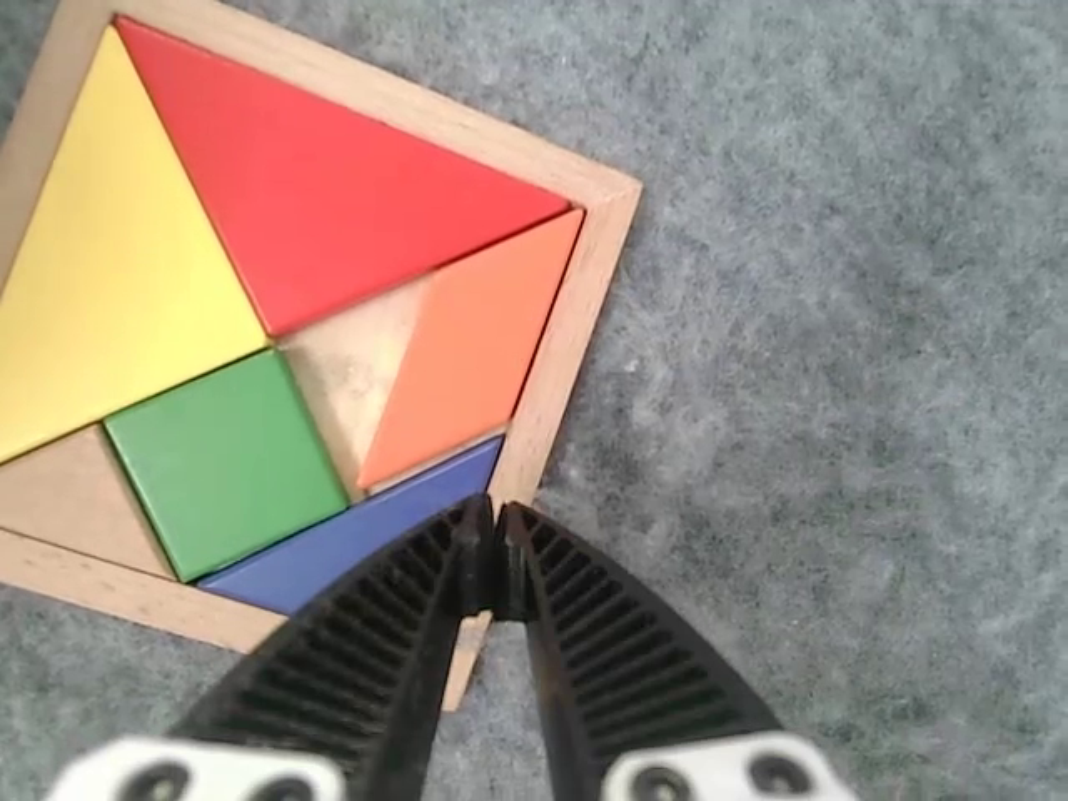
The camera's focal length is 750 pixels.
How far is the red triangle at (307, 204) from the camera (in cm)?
15.2
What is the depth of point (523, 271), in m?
0.161
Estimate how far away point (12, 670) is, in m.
0.153
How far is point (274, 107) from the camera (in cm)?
15.2
